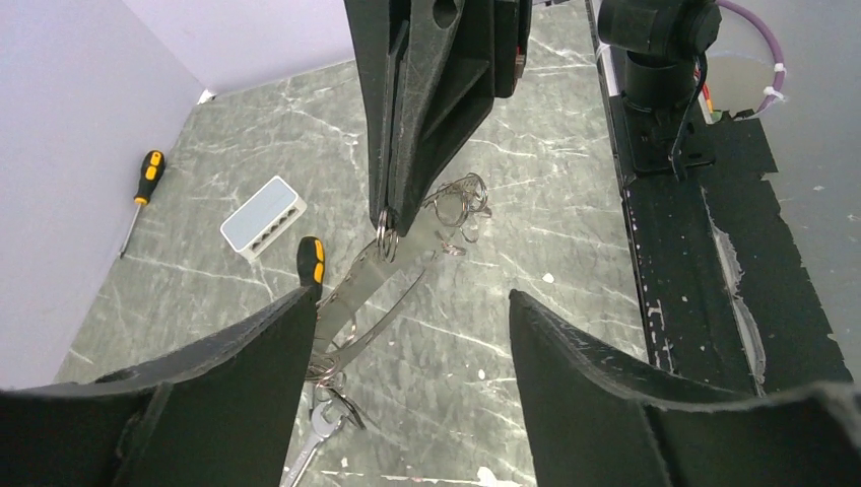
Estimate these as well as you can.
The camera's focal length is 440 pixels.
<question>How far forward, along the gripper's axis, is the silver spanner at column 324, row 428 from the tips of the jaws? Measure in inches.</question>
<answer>around 1.6 in</answer>
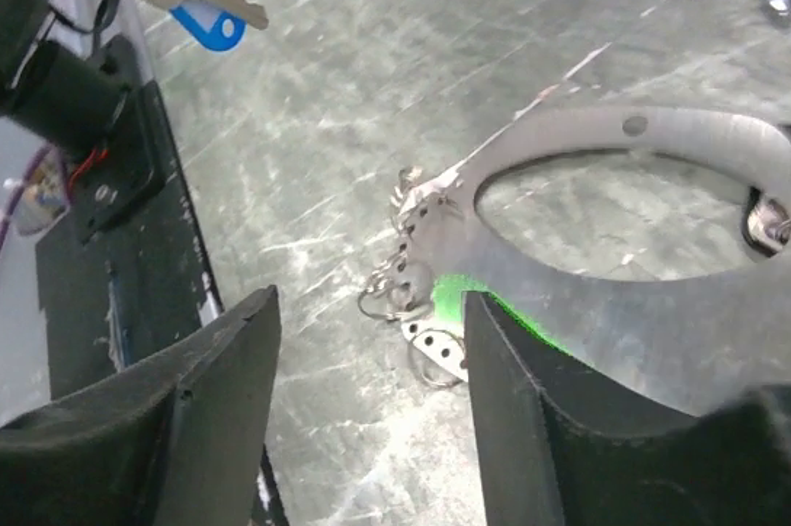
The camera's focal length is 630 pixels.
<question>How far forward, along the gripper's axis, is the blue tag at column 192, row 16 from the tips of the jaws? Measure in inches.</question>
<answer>around 4.1 in</answer>
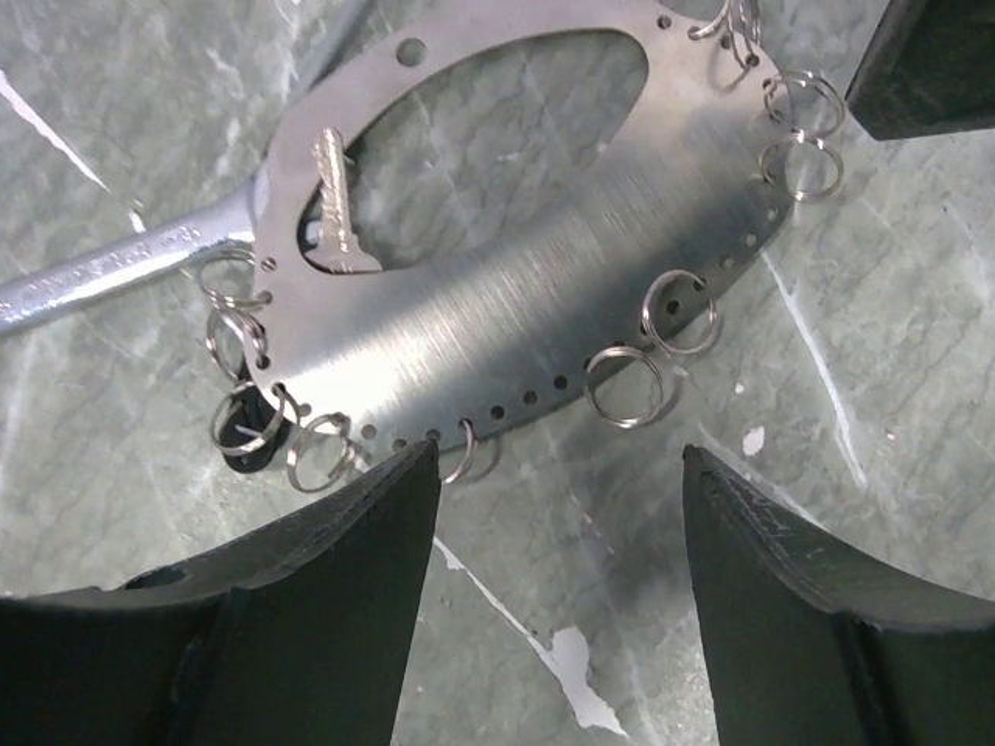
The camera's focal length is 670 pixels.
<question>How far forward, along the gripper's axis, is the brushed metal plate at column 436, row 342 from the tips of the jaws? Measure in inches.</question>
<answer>around 1.8 in</answer>
